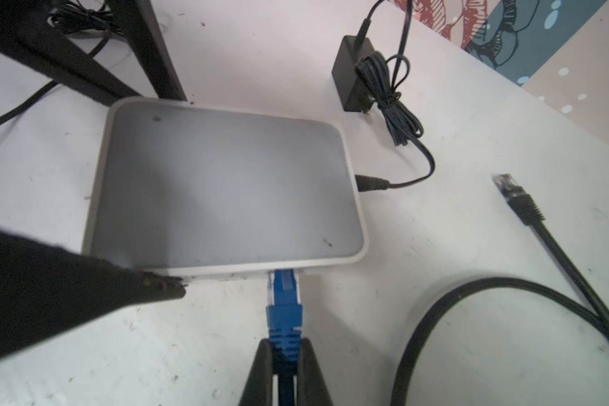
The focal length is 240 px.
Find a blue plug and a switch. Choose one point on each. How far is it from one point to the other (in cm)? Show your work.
Blue plug: at (283, 298), depth ~ 9.4 cm
Switch: at (225, 187), depth ~ 9.5 cm
Difference across the image ~ 4.6 cm
Depth difference = 9.5 - 9.4 = 0.1 cm
Distance = sqrt(difference across the image**2 + depth difference**2) = sqrt(4.6**2 + 0.1**2) = 4.6 cm
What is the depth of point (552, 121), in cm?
27.0
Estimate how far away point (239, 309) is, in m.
0.128
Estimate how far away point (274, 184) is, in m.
0.102
